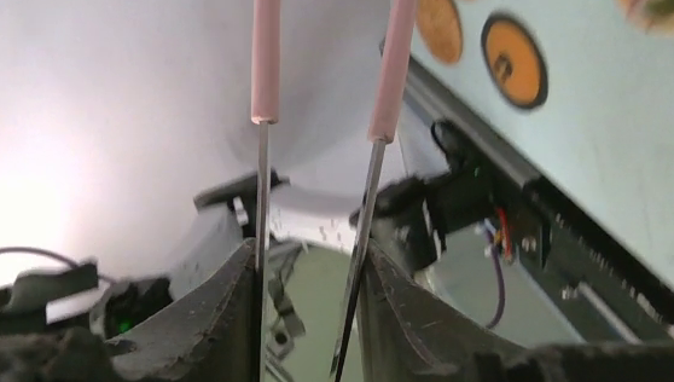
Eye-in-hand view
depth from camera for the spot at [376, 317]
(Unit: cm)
10.0 centimetres, roughly.
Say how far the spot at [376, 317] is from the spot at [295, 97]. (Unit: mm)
Roughly 712 millimetres in a straight line.
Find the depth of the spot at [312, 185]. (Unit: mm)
I'd estimate 893 millimetres.
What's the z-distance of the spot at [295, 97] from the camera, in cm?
78.9 centimetres from the camera.
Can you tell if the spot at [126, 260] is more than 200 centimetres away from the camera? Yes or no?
No.
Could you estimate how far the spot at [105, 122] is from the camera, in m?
The depth is 0.718 metres.
